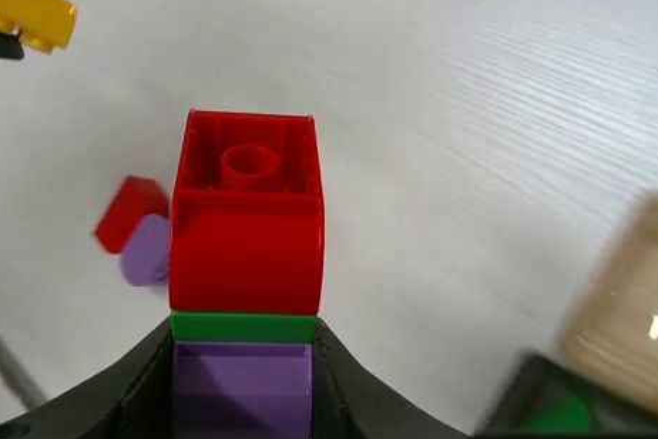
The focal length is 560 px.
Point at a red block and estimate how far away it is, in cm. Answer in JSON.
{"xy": [245, 252], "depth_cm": 11.4}
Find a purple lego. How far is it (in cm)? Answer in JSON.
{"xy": [242, 395], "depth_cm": 12.0}
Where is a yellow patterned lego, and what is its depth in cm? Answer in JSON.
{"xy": [20, 7], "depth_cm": 21.2}
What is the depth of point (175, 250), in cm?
11.4
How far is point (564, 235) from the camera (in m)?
0.305
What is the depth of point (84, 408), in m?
0.088
